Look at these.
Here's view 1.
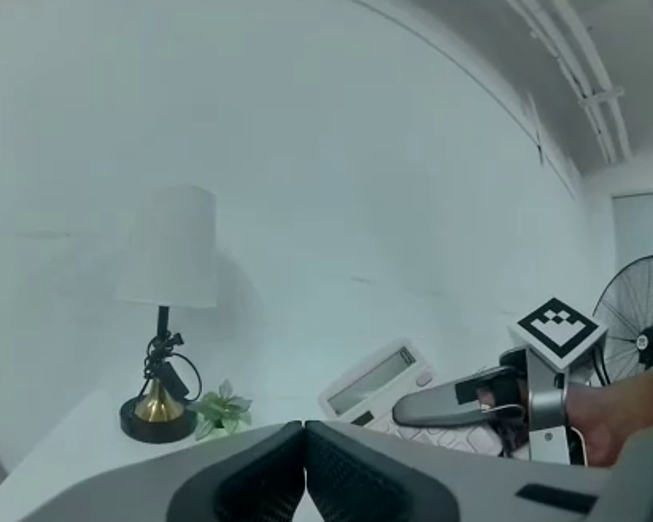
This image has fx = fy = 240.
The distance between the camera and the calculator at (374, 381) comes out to 220 millimetres.
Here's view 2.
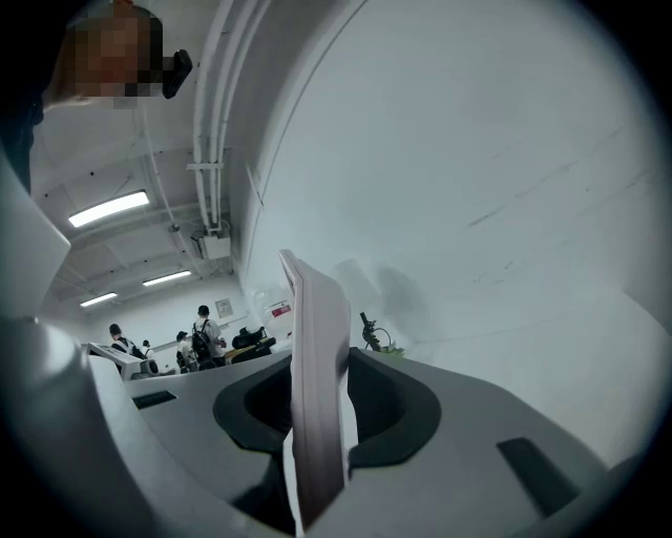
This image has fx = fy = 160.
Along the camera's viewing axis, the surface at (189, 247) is 2634 millimetres out.
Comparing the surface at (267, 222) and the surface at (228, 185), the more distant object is the surface at (228, 185).
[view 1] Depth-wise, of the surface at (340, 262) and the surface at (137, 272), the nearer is the surface at (137, 272).
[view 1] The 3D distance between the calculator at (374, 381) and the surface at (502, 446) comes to 135 millimetres.
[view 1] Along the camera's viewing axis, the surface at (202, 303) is 302 millimetres out.
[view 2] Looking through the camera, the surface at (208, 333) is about 2047 millimetres away.
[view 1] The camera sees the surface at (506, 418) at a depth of 146 millimetres.
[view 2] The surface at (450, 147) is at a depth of 303 millimetres.
